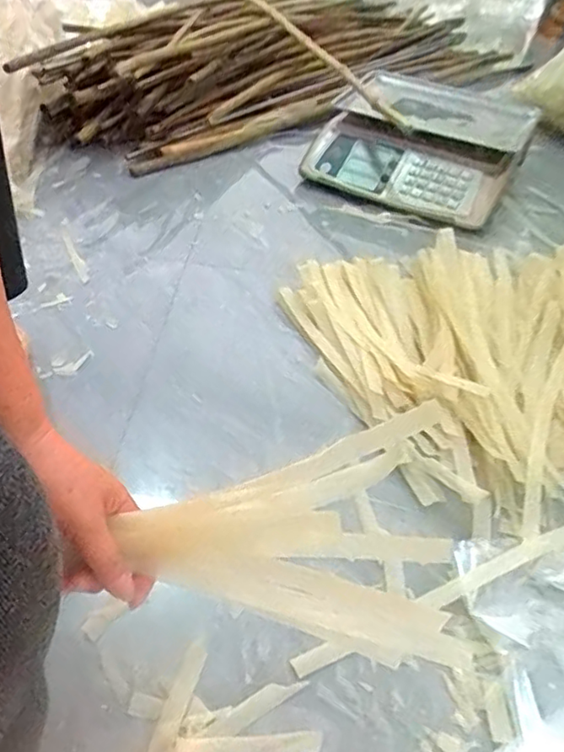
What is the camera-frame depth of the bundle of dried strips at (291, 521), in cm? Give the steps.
Edges: (115, 539), (449, 541)
True span across the view ≈ 22.4 cm
Span in pixels = √((449 - 115)² + (541 - 539)²) = 334 px
Focal length ≈ 600 px
Distance = focal length · true span / span in pixels = 600 · 22.4 / 334 = 40.2 cm
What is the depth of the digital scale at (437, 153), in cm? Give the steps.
Edges: (329, 122), (514, 174)
True span across the view ≈ 35.4 cm
Span in pixels = √((514 - 329)² + (174 - 122)²) = 192 px
Distance = focal length · true span / span in pixels = 600 · 35.4 / 192 = 110.6 cm
